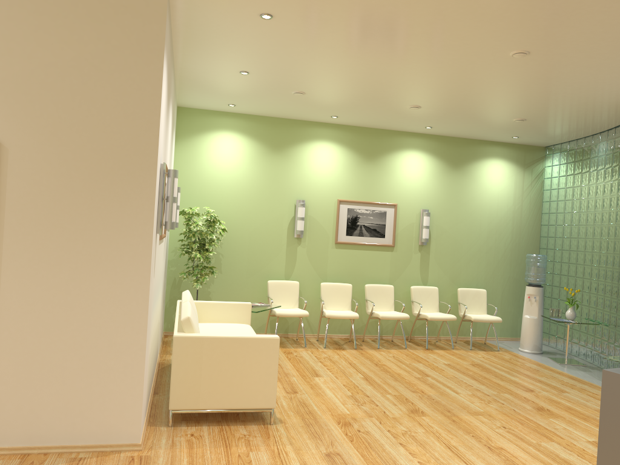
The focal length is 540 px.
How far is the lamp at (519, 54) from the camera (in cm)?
480.6
